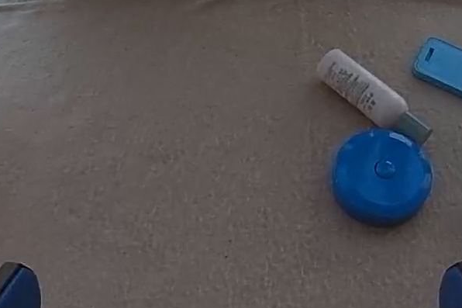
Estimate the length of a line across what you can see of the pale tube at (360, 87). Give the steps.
Physical span ≈ 7.1 cm
Edge pixels: (322, 57), (426, 140)
Span in pixels = √((426 - 322)² + (140 - 57)²) = 133 px
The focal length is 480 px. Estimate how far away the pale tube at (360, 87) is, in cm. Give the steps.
Distance from the camera = focal length · physical span / span in pixels = 480 · 7.1 / 133 = 25.6 cm
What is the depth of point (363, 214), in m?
0.210
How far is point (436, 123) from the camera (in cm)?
24.8
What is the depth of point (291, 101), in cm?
26.1
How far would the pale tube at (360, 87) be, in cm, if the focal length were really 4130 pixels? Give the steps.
Distance from the camera = focal length · physical span / span in pixels = 4130 · 7.1 / 133 = 220.5 cm
